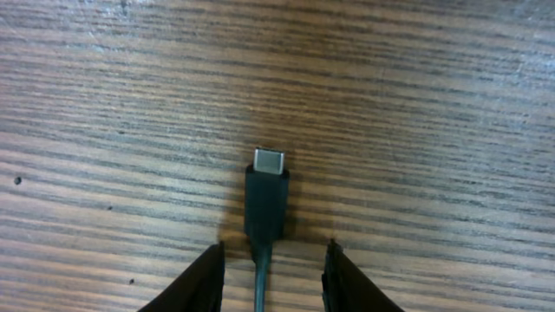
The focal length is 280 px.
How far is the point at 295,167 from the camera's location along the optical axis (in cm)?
8.1

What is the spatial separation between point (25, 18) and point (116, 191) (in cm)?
5.1

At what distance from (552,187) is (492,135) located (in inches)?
1.01

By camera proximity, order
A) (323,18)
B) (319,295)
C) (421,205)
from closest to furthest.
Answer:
(323,18) → (421,205) → (319,295)

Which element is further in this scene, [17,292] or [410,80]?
[17,292]

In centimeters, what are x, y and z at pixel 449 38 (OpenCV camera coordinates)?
(4.0, -2.6, 6.3)

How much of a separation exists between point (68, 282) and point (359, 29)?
0.138 metres

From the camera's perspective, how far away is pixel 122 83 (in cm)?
7.3

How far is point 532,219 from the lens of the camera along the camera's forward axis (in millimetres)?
83

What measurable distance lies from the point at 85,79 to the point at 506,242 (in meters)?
0.132

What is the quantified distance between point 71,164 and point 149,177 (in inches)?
0.97

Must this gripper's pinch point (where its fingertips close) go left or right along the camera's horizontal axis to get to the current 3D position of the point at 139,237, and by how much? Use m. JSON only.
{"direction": "left", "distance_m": 0.047}

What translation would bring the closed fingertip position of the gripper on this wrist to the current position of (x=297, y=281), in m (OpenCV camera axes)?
(0.009, 0.011, 0.007)

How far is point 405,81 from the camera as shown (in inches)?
2.68

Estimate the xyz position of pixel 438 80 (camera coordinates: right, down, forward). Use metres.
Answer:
(0.039, -0.018, 0.067)

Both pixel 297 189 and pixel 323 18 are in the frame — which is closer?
pixel 323 18

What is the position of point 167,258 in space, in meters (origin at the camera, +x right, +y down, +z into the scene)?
(-0.039, 0.037, 0.101)

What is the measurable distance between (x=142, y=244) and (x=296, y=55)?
0.270 ft

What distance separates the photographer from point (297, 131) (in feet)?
0.248

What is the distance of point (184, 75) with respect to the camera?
71mm

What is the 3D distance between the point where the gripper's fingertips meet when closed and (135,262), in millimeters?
52

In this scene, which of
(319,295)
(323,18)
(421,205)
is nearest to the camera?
(323,18)

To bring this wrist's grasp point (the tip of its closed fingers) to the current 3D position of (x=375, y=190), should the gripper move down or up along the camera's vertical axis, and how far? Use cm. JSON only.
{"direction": "up", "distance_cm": 2.5}

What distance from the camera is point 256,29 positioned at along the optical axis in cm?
6.5

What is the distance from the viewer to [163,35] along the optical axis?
6.7 cm

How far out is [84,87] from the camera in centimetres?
7.4
